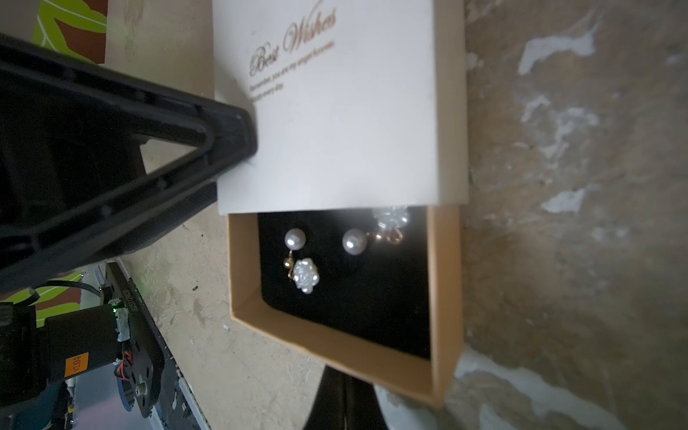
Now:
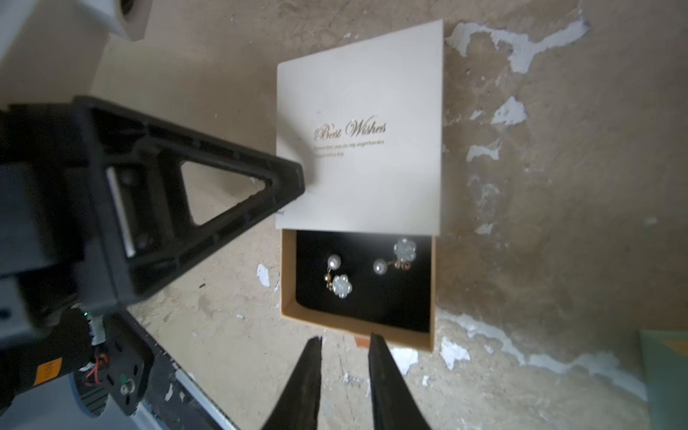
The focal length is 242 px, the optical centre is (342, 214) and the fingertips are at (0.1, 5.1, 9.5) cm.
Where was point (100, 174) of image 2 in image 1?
out of view
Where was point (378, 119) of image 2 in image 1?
[324, 7]
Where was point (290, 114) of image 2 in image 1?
[224, 52]
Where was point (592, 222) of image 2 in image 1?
out of view
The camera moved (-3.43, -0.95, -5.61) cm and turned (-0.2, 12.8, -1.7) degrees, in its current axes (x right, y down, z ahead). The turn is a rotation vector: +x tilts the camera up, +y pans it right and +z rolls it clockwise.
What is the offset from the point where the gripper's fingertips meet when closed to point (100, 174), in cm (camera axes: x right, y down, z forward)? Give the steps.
In image 1: out of view, so can't triangulate
Depth: about 7.6 cm
Right of the camera = (x - centre x) * depth / focal length = (100 - 342) * 7.6 / 242 = -7.6 cm
Down from the camera = (y - centre y) * depth / focal length = (174 - 214) * 7.6 / 242 = -1.3 cm
Offset = (right, down, depth) - fingertips = (-7.6, -1.3, 7.6) - (0.1, 5.1, 9.5) = (-7.7, -6.4, -1.9) cm
Between the fingers? no
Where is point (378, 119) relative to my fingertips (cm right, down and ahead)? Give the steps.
In image 1: (324, 7)
Lens distortion: small
With the camera's turn undone = (324, 7) rotated by (0.2, -12.8, 1.7) degrees = (274, -4)
Shift in y = -4 - 119 = -123 px
Pixels from centre = -4 - 214 = -218 px
Depth = (focal length * move down - pixels from centre * move ahead) / shift = (242 * (-0.95) - (-218) * (-5.61)) / (-123) = (-229.9 - 1222.98) / (-123) = -1452.88 / (-123) = 11.8 cm
Right of the camera: about 1.8 cm
Down from the camera: about -4.3 cm
Offset = (right, down, depth) - fingertips = (1.8, -4.3, 11.8) - (0.1, 5.1, 9.5) = (1.7, -9.4, 2.3) cm
Between the fingers? no
